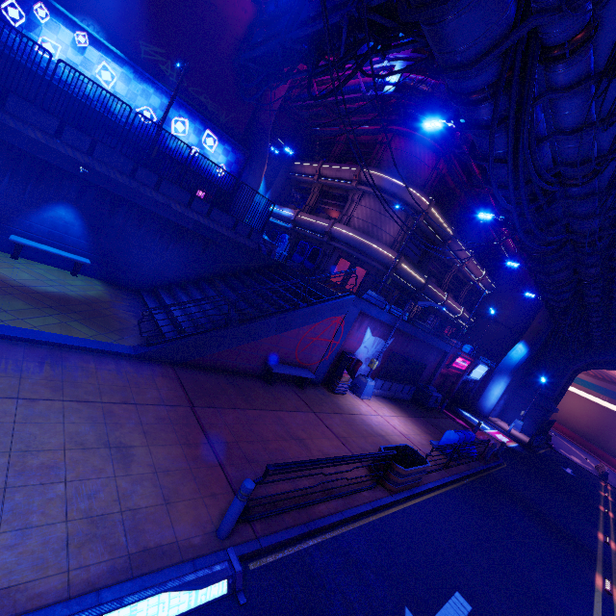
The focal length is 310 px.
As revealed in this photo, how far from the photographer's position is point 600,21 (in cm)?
654

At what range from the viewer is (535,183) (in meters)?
9.74

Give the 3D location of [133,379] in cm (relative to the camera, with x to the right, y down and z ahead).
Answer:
(-462, 190, 814)

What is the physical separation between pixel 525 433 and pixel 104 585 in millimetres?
39421

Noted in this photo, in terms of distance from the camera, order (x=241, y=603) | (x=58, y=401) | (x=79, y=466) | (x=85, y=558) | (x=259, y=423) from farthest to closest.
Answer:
(x=259, y=423) → (x=58, y=401) → (x=79, y=466) → (x=241, y=603) → (x=85, y=558)

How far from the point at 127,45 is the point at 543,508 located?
31.4 meters

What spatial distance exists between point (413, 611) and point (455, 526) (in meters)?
4.50

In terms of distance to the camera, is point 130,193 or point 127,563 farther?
point 130,193

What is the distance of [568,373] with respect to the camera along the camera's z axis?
3222 cm

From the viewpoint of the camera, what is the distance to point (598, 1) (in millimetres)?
5273

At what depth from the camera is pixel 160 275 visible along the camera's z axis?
49.0ft

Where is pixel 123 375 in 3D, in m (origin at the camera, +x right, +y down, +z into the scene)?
(-4.84, 1.78, 8.09)

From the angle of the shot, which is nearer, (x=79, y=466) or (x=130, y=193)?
(x=79, y=466)

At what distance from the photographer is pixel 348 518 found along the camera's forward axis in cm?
729

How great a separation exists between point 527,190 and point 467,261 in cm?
2125

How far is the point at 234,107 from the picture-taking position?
20406 millimetres

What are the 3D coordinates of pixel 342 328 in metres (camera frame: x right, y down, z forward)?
(1.60, 0.97, 14.40)

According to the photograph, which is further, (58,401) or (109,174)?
(109,174)

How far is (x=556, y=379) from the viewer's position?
32188mm

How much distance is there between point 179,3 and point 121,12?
3138 millimetres

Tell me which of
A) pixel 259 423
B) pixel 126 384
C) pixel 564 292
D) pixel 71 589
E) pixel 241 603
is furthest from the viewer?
pixel 564 292

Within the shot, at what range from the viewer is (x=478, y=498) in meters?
12.3

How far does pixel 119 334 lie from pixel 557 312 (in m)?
27.1
